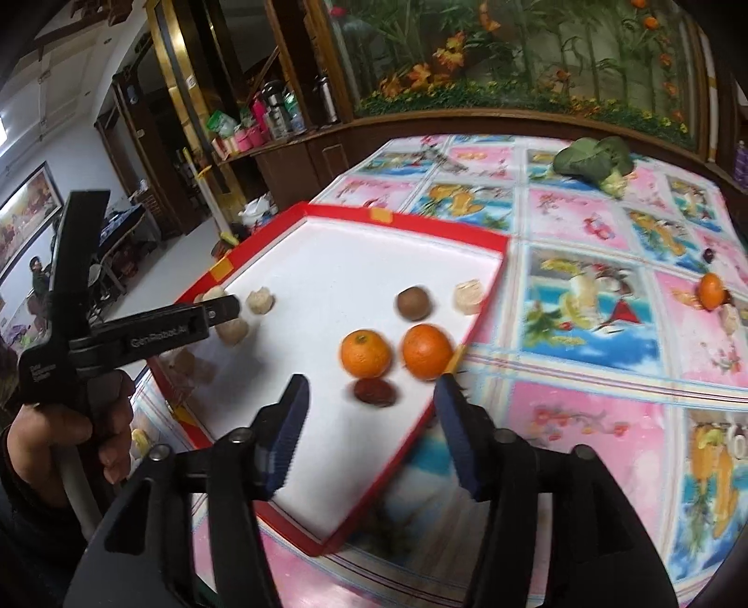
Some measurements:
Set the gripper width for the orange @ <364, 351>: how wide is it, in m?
around 0.030 meters
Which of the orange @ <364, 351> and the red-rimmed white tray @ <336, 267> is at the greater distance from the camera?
the red-rimmed white tray
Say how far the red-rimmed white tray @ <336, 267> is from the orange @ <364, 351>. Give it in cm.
around 12.4 centimeters
